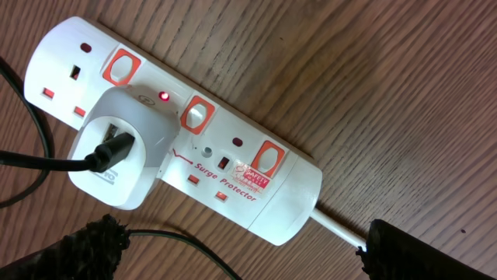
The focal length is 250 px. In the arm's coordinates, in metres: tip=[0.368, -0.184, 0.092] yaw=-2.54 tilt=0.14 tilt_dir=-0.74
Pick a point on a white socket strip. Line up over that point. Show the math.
White socket strip: pixel (231, 166)
Going straight down, the gripper lands at: (250, 160)
Offset right in the image ~ -0.012 m
Offset up in the image ~ -0.004 m
Image right, in the arm's axes = (cos(yaw), sin(yaw)) = (cos(-2.54), sin(-2.54)) = (-0.824, -0.566)
Image up, in the arm's axes = (-sin(yaw), cos(yaw)) = (0.566, -0.824)
Move = offset right * image right + offset up * image up = -0.012 * (-0.824, -0.566) + (-0.004) * (0.566, -0.824) = (0.008, 0.010) m
Goal = tip + move = (0.368, -0.184) + (0.008, 0.010) = (0.376, -0.174) m
Length of the move = sqrt(0.008**2 + 0.010**2) = 0.013 m
Lined up before moving (within 0.02 m)? 0.013 < 0.02, so yes
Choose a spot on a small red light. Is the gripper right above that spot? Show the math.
Small red light: pixel (163, 94)
Going straight down, the gripper lands at: (250, 160)
Offset right in the image ~ -0.055 m
Offset up in the image ~ 0.042 m
Image right, in the arm's axes = (cos(yaw), sin(yaw)) = (cos(-2.54), sin(-2.54)) = (-0.824, -0.566)
Image up, in the arm's axes = (-sin(yaw), cos(yaw)) = (0.566, -0.824)
Move = offset right * image right + offset up * image up = -0.055 * (-0.824, -0.566) + 0.042 * (0.566, -0.824) = (0.069, -0.003) m
Goal = tip + move = (0.368, -0.184) + (0.069, -0.003) = (0.437, -0.187) m
Length of the move = sqrt(0.069**2 + (-0.003)**2) = 0.069 m
Lined up (within 0.02 m)? 0.069 >= 0.02, so no
